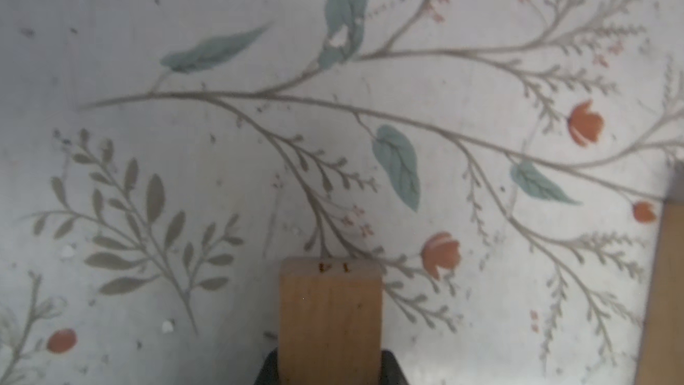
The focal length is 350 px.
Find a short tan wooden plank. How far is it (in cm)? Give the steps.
Pixel: (329, 290)
Opposite edges: (278, 370), (379, 373)
Apparent size = sqrt((379 - 278)^2 + (373 - 370)^2) = 101 px
True size ≈ 2.4 cm
Distance = focal length * true size / apparent size = 350 * 2.4 / 101 = 8.3 cm
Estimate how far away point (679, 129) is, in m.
0.101
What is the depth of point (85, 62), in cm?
8.7
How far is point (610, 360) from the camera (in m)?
0.107
